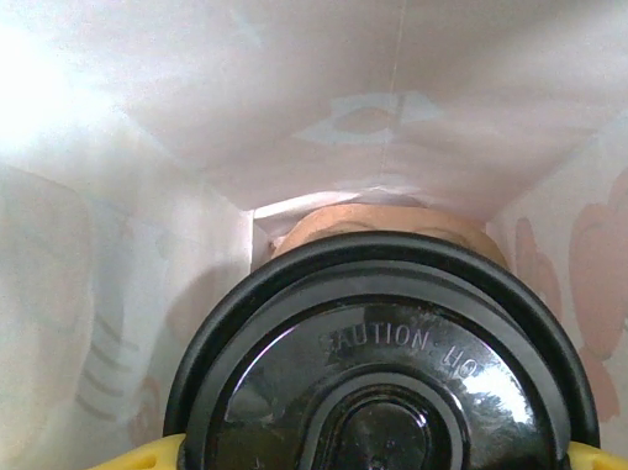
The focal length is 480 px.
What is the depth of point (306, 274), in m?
0.091
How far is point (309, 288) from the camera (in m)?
0.085
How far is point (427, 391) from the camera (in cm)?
8.2
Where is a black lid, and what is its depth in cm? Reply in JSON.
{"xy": [385, 400], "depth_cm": 8.3}
